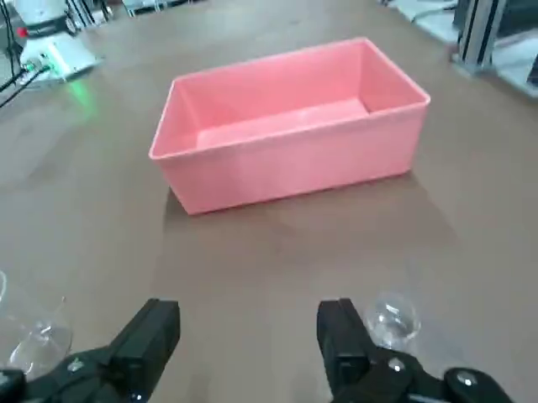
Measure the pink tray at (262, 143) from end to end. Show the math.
Real span: about 31.8 cm
Edge pixels: (149, 151), (428, 96)
Apparent span = sqrt((428 - 149)^2 + (151 - 96)^2) = 284 px
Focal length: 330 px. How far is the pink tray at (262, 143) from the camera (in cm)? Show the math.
Distance from the camera = focal length * real span / apparent span = 330 * 31.8 / 284 = 37.0 cm
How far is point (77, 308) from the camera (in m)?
0.35
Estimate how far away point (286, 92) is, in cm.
56.3
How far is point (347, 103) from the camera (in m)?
0.58
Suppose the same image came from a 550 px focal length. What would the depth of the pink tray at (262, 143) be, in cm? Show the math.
Distance from the camera = focal length * real span / apparent span = 550 * 31.8 / 284 = 61.6 cm
